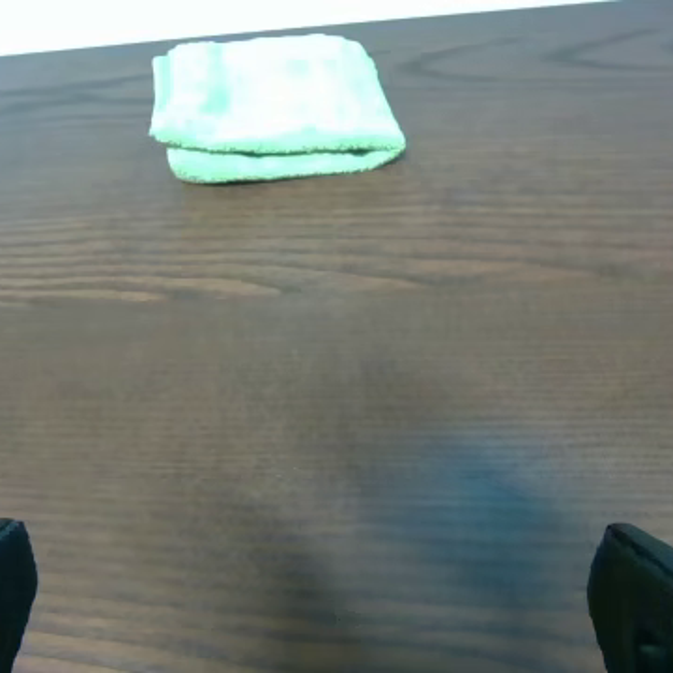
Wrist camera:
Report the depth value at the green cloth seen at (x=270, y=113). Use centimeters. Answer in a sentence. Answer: Relative to the camera, the green cloth sits at a depth of 37.5cm.
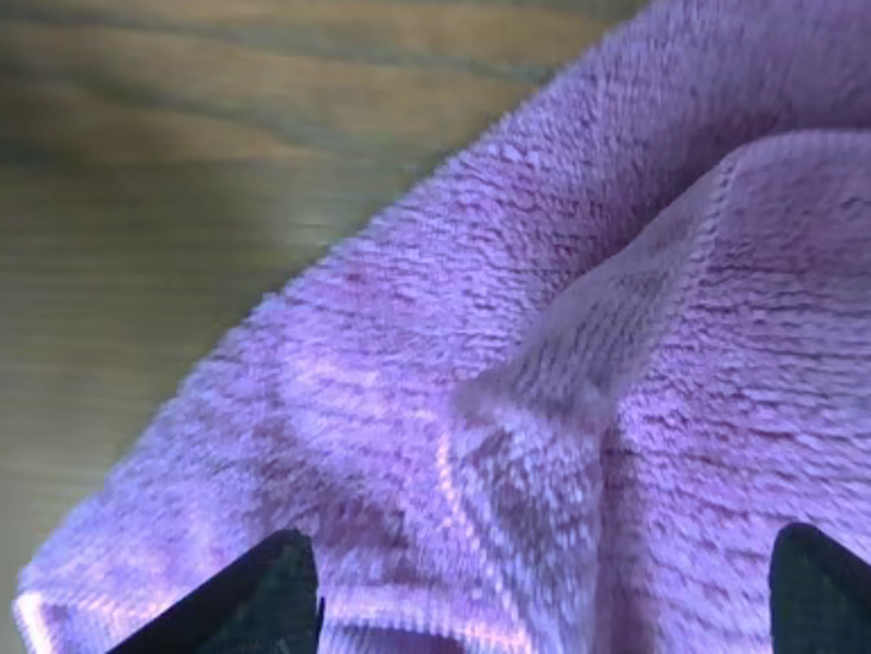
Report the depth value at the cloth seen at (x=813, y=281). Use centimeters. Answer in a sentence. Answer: Relative to the camera, the cloth sits at a depth of 13.5cm.
